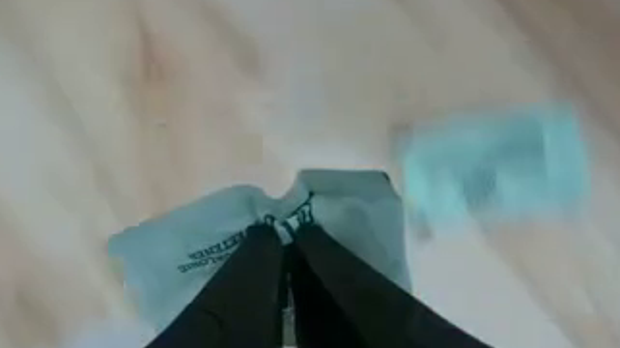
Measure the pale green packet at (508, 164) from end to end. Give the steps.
Actual size ≈ 6.0 cm
Opposite edges: (404, 177), (586, 156)
Size in the image = √((586 - 404)² + (177 - 156)²) = 183 px
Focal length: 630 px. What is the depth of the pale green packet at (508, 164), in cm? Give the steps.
Depth = focal length · actual size / size in the image = 630 · 6.0 / 183 = 20.7 cm
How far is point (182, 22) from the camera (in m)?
0.235
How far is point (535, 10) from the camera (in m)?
0.205
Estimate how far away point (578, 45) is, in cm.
20.4
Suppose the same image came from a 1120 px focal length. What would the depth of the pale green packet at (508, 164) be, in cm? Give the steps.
Depth = focal length · actual size / size in the image = 1120 · 6.0 / 183 = 36.7 cm
